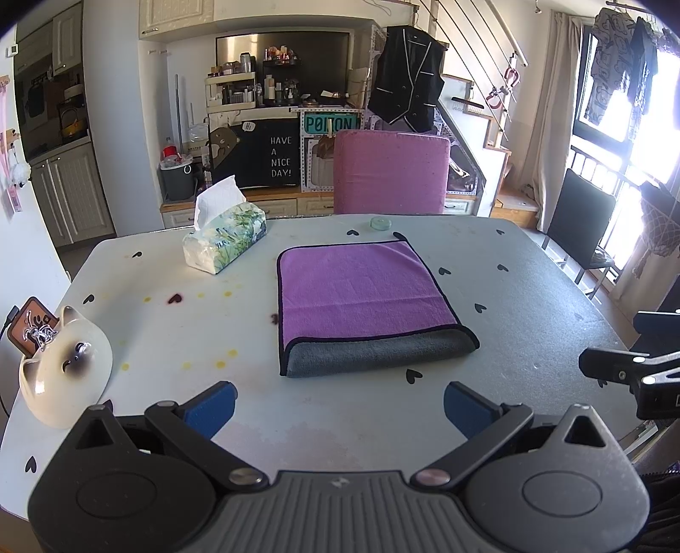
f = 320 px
* **the pink chair depth (m):** 1.808
* **pixel of the tissue box:** column 225, row 242
* **point-to-point distance the point at column 148, row 163–the purple towel seen at column 361, row 289 (m):** 1.941
* **shallower of the point at column 389, row 439 and the point at column 139, row 72:** point at column 389, row 439
* **the point at column 528, row 144 distance from lens (m):** 2.379
